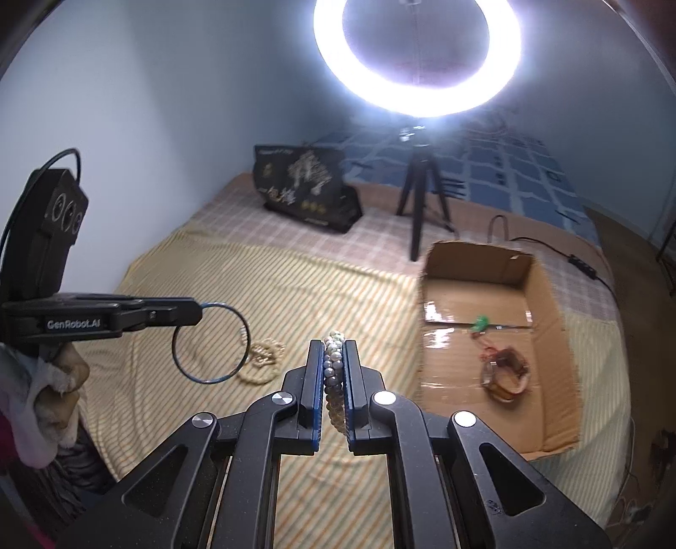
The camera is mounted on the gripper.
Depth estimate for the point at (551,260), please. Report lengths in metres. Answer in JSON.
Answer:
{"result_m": 0.345}
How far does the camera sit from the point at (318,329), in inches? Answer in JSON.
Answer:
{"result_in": 12.8}
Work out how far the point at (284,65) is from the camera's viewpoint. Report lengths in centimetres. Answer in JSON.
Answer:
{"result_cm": 66.0}
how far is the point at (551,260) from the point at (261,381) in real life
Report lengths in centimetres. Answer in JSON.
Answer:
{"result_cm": 50.7}
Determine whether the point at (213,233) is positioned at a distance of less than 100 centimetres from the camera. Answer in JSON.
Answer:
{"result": true}
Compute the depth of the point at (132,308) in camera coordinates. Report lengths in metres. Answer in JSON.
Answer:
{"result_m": 0.121}
